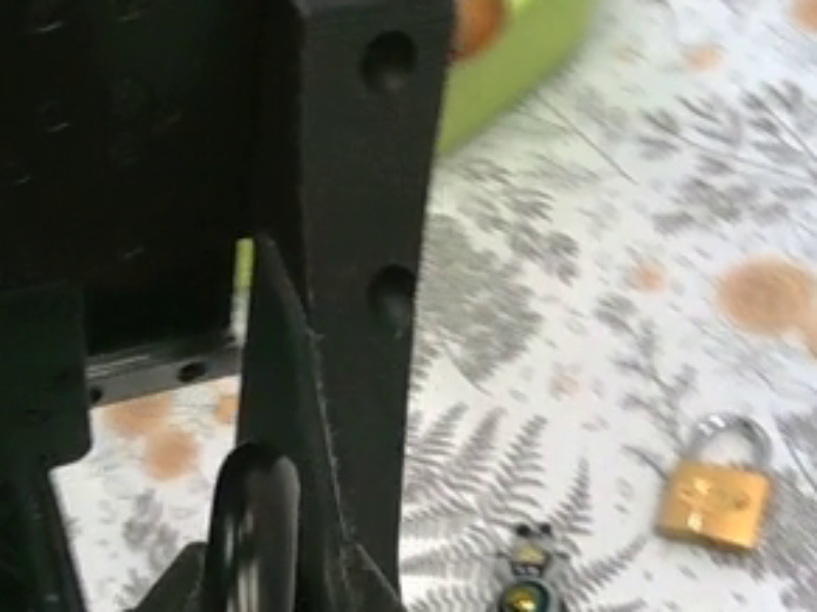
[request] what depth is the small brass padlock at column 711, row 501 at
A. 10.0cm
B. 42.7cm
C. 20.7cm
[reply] B
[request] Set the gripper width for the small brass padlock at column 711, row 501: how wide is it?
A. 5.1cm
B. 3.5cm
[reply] B
